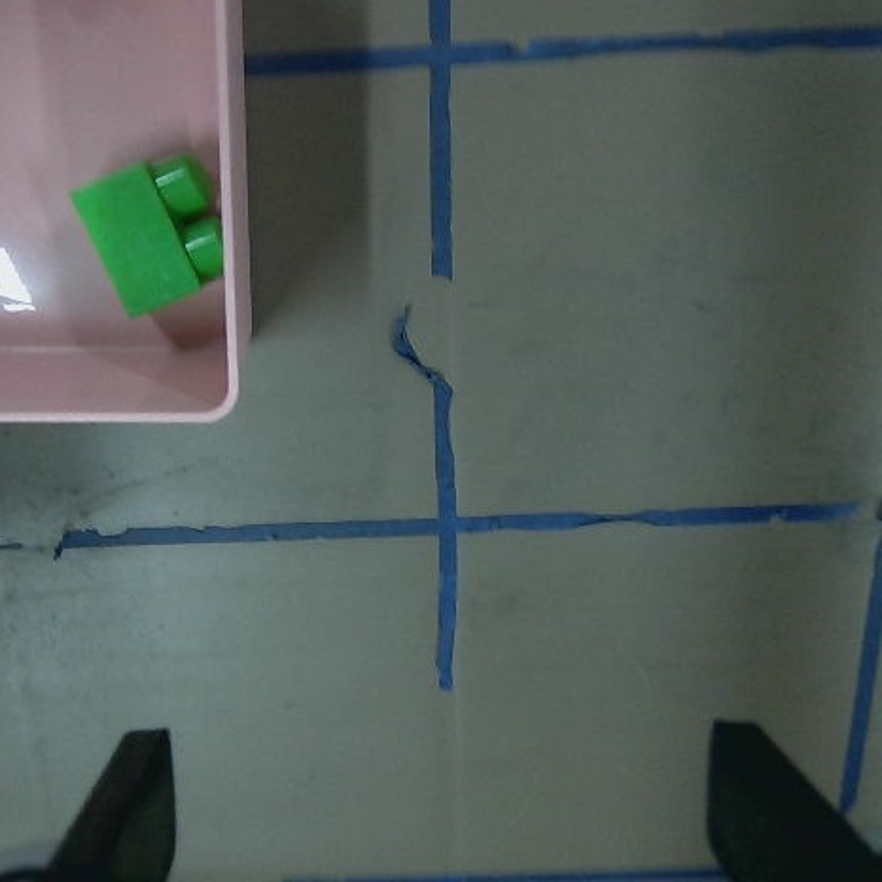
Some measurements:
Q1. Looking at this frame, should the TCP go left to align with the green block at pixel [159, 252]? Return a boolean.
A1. true

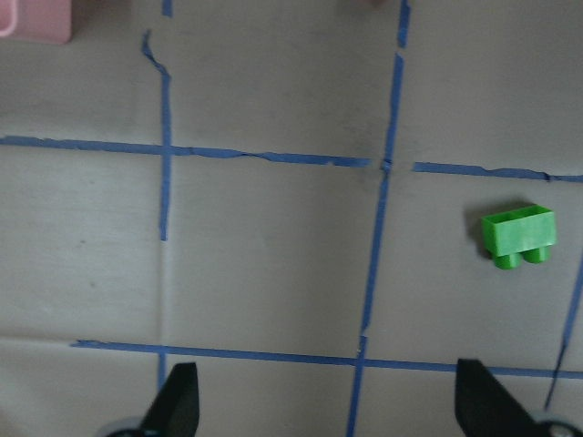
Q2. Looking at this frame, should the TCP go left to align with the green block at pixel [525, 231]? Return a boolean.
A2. false

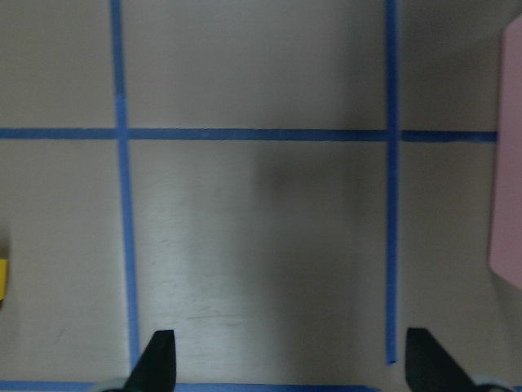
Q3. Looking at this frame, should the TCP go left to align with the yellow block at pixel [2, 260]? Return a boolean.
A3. true

